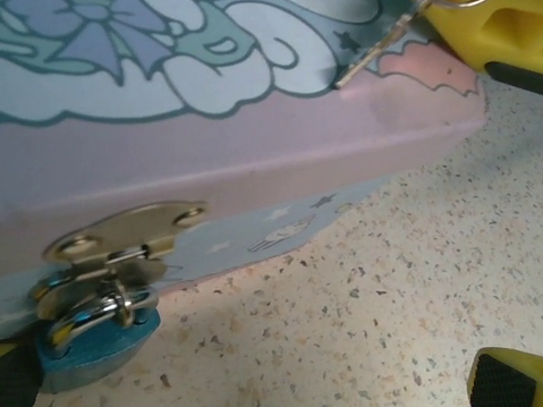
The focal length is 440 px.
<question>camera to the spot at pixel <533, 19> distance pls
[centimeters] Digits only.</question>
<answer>8.9</answer>
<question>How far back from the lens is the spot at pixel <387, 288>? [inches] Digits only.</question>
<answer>6.4</answer>
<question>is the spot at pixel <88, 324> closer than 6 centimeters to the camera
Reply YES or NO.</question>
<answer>NO</answer>
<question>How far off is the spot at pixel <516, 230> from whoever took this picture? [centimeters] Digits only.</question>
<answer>21.8</answer>
